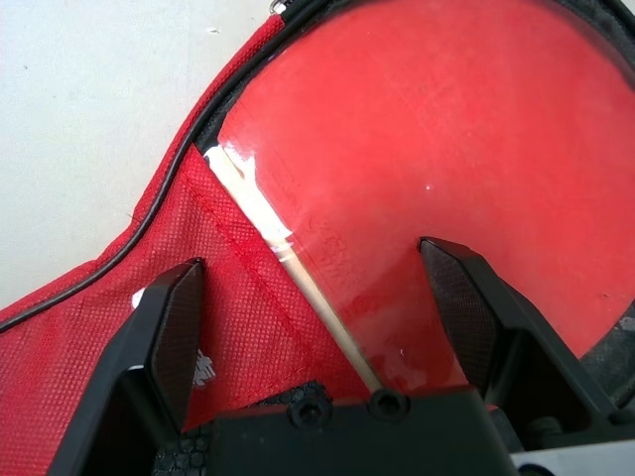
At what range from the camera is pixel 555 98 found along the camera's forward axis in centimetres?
14.8

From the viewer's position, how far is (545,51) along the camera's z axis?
150mm

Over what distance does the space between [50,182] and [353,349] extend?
12.7 centimetres

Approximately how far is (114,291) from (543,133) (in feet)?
0.542

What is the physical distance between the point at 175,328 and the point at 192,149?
70mm

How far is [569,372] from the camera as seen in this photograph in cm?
7.0

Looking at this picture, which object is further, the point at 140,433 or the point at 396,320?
the point at 396,320

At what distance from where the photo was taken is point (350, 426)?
6.1cm

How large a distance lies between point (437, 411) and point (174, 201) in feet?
0.354

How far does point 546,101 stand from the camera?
0.148 meters

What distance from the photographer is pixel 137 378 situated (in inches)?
3.08

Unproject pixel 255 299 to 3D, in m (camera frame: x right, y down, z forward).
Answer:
(-0.019, 0.021, 0.132)

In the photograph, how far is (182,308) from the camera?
0.103 meters

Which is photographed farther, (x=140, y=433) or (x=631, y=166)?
(x=631, y=166)

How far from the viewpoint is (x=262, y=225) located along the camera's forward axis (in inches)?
5.36

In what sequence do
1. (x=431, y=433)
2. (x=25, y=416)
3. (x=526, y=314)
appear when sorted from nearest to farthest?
(x=431, y=433)
(x=526, y=314)
(x=25, y=416)

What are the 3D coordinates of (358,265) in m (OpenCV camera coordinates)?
(0.016, 0.009, 0.134)
